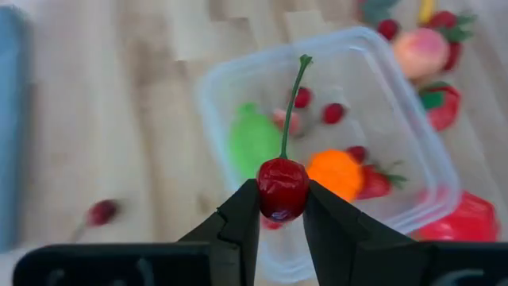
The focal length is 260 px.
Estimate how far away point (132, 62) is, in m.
0.272
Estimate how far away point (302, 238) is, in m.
0.242
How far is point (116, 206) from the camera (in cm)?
23.4
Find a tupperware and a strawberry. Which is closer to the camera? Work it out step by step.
Tupperware: at (353, 78), depth: about 28.9 cm
Strawberry: at (440, 96), depth: about 25.0 cm
Compare the depths: 25.0 < 28.9
Answer: strawberry
